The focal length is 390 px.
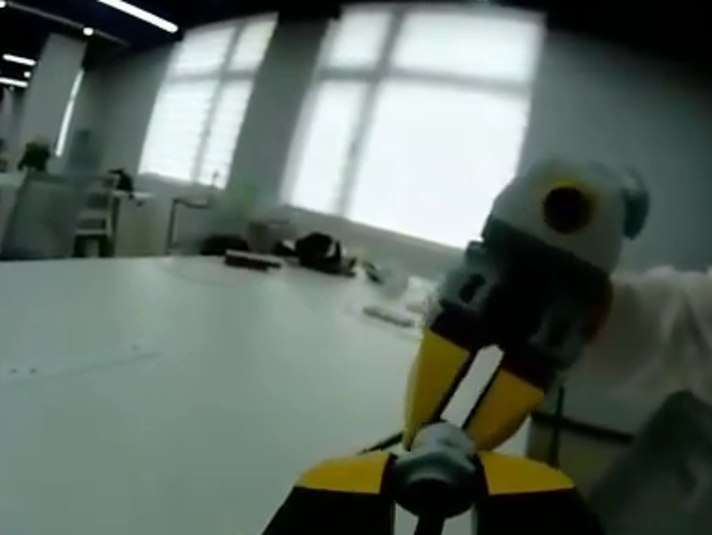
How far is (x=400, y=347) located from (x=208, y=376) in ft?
1.588

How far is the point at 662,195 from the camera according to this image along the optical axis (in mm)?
1747

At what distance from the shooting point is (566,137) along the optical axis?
199.0cm

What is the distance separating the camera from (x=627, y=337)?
0.234m

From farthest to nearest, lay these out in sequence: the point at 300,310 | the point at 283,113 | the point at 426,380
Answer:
the point at 283,113, the point at 300,310, the point at 426,380

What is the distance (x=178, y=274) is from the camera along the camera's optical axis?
41.81 inches

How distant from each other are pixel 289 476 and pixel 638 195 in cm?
41.7

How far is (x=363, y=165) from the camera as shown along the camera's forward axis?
259.7cm

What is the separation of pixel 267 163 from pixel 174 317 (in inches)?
93.11

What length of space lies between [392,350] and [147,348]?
53.2 cm

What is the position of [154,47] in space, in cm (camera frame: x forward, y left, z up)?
(357.5, 245.5, 248.1)

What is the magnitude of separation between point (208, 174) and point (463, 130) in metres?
2.162

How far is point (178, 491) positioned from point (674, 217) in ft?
8.256

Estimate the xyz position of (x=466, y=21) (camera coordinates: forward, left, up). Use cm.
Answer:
(221.2, -67.1, 168.7)

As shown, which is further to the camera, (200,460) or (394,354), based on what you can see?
(394,354)

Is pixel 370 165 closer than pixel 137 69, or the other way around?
pixel 370 165

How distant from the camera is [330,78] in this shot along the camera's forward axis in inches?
104.85

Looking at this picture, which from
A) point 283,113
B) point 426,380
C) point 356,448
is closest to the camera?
point 426,380

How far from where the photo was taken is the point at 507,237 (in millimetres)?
200

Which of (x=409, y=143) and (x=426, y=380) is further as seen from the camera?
(x=409, y=143)

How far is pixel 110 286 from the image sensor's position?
0.809 metres

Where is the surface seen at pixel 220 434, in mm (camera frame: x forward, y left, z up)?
(432, 173, -199)

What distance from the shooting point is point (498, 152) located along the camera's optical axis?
2211mm
